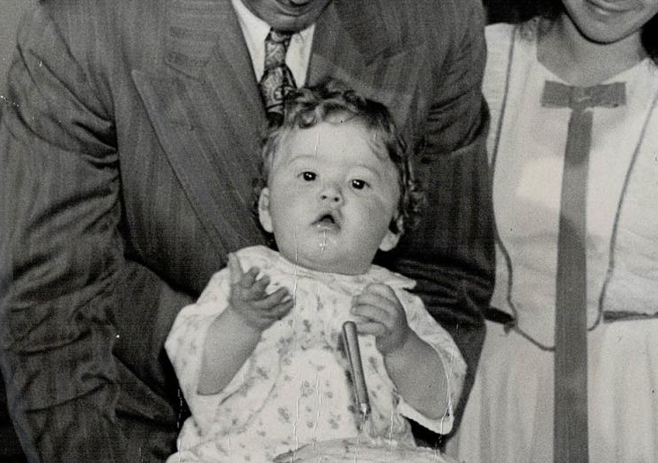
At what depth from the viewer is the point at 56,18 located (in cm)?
316

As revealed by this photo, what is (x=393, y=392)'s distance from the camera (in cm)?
289

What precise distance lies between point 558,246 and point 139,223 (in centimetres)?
69

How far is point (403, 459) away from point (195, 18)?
39.1 inches

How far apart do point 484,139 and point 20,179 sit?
2.53 ft

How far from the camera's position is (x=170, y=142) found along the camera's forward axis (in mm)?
3103

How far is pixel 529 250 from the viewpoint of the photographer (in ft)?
10.4

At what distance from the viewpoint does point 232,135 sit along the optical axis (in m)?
3.07

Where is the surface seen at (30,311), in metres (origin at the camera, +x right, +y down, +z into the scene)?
(-0.49, 0.13, 3.15)

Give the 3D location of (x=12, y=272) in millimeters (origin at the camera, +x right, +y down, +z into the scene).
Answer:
(-520, 67, 3159)

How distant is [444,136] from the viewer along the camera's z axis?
3.15 meters

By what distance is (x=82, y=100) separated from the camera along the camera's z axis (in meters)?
3.13

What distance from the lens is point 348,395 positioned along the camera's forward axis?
2.85 metres

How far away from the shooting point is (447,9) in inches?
127

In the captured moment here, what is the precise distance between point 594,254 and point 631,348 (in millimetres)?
164

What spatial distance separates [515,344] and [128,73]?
780 millimetres

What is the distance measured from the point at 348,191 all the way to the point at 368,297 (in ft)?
0.66

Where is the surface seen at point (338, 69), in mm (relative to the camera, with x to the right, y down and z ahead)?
(16, -263, 3101)
